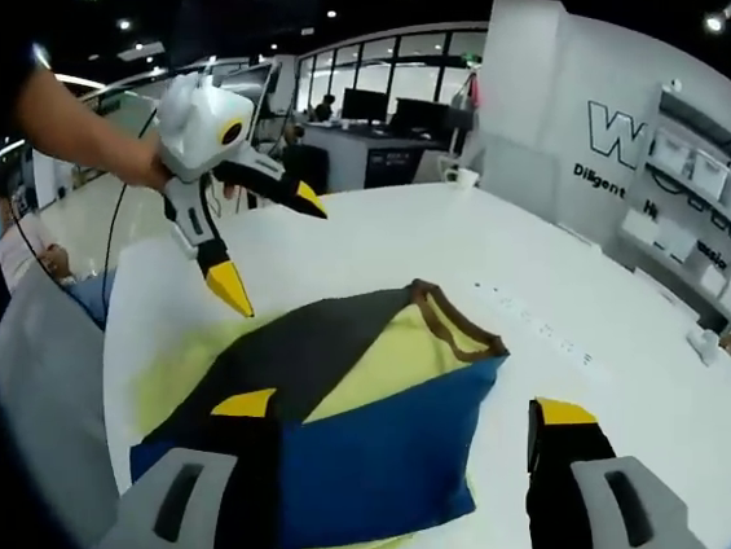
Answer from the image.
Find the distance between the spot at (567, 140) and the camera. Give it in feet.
5.6 feet
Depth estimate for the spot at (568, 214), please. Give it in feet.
6.3 feet
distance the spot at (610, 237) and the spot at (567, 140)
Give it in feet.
3.1 feet
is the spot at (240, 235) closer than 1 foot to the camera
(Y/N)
N
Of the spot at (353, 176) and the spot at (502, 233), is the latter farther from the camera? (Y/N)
N
